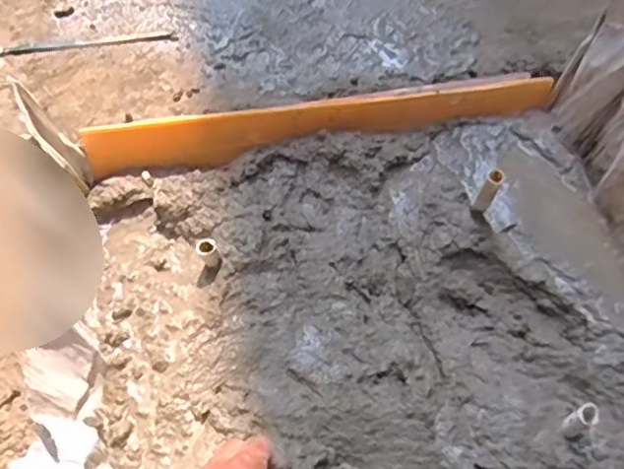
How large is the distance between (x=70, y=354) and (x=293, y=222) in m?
0.266

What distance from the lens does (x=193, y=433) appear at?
1.865 ft

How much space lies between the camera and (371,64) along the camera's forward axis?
76.3 centimetres

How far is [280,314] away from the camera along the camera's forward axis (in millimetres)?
629

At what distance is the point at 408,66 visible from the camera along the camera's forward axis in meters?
0.761

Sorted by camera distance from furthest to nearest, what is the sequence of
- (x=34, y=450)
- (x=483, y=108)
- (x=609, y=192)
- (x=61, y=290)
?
(x=483, y=108) > (x=609, y=192) > (x=61, y=290) > (x=34, y=450)

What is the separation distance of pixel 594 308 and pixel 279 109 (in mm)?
390

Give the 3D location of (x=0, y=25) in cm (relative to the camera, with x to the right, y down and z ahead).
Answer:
(-39.5, -26.5, 80.4)

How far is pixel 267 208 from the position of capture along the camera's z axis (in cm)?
68.0

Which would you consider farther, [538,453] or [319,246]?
[319,246]

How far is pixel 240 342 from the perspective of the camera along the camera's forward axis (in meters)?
0.610

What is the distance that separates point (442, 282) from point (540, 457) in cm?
19.0

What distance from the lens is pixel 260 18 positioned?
80.7cm

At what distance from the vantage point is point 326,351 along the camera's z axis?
0.610 metres

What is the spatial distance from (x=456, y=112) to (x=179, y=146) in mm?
323

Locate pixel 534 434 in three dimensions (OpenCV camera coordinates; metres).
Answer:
(0.196, 0.175, 0.557)

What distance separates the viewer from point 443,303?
65.4 cm

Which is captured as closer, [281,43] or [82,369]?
[82,369]

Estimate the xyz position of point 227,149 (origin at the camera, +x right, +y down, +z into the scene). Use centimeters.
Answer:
(-9.6, -9.7, 72.4)

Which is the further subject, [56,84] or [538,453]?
[56,84]

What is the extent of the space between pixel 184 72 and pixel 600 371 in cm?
56.0

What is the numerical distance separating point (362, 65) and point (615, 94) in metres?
0.281

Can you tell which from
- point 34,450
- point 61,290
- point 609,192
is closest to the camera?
point 34,450
